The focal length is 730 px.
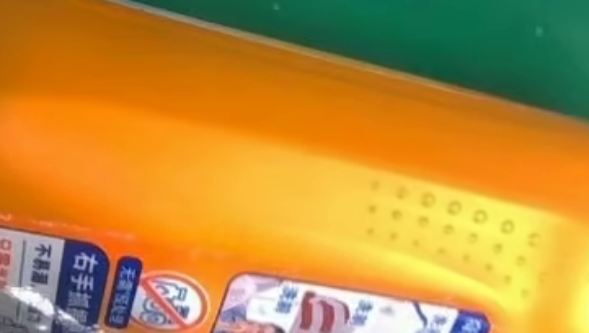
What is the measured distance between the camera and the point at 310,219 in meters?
0.158

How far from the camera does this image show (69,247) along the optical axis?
142 mm

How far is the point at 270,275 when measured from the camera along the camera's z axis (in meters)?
0.157

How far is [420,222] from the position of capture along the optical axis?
16.5cm

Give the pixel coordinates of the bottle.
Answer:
[250, 162]

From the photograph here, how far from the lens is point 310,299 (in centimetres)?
16.2

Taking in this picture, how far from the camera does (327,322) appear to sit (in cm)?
16.5

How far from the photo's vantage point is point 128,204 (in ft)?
0.479
